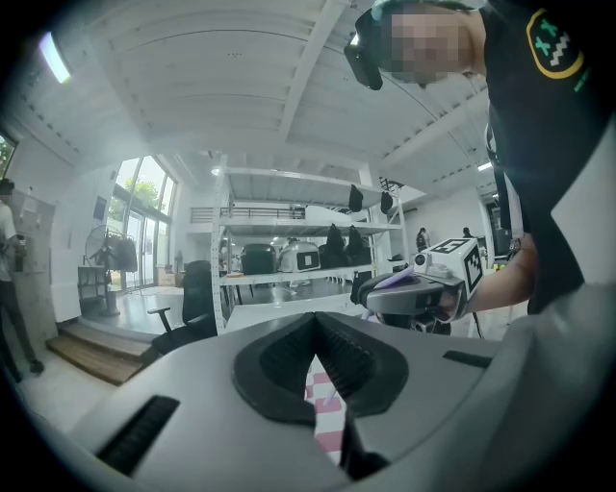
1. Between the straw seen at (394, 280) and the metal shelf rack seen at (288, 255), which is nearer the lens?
straw
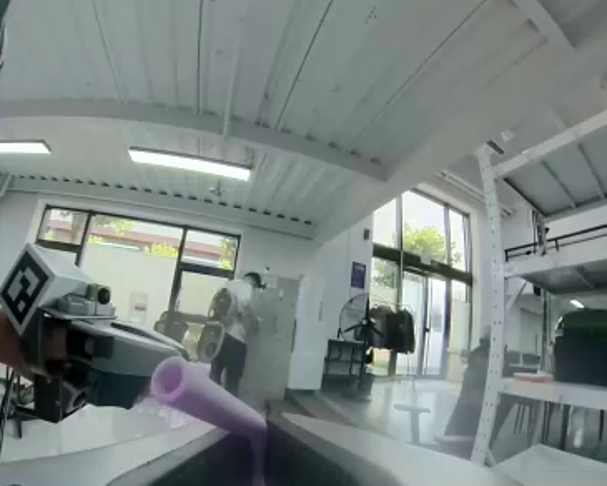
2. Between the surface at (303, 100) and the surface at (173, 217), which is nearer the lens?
surface at (303, 100)
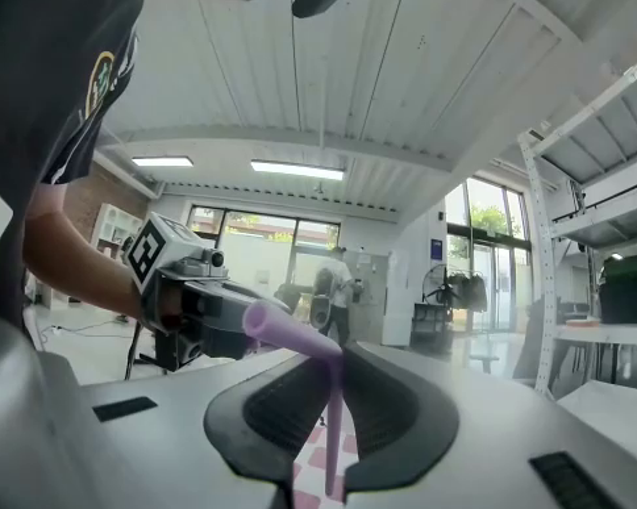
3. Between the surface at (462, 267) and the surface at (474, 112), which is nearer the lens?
surface at (474, 112)
